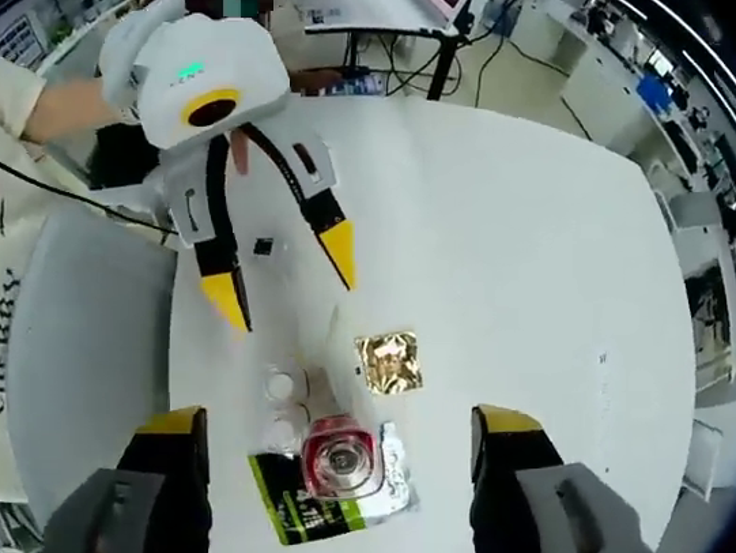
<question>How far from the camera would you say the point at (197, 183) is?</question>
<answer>5.6 inches</answer>
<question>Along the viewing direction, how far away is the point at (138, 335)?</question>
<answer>10.2 inches</answer>
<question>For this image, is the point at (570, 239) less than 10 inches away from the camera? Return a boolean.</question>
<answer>False</answer>
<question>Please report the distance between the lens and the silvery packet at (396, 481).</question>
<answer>9.7 inches</answer>
